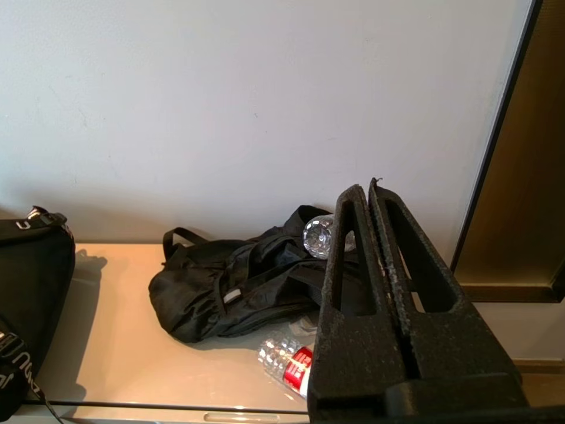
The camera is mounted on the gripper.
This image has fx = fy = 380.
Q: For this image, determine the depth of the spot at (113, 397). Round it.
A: 63 centimetres
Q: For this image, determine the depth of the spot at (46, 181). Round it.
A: 76 centimetres
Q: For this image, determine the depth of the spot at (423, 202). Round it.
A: 69 centimetres
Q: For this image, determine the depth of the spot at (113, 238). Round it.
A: 87 centimetres
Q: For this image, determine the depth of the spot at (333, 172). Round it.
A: 66 centimetres
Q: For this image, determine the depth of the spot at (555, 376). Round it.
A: 128 centimetres
